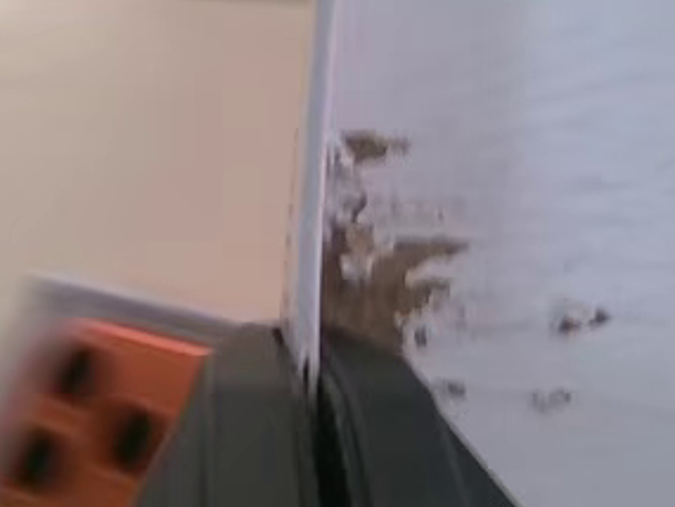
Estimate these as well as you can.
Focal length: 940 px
1. Depth to point (280, 446), please.
7.1 cm
2. Quick one: depth of point (576, 252)?
13.2 cm
3. Say which is more distant from the camera: point (545, 176) or point (311, 456).
point (545, 176)
4. Depth reading at point (413, 470)?
7.0 cm
5. Point (223, 354) — depth?
8.3 cm
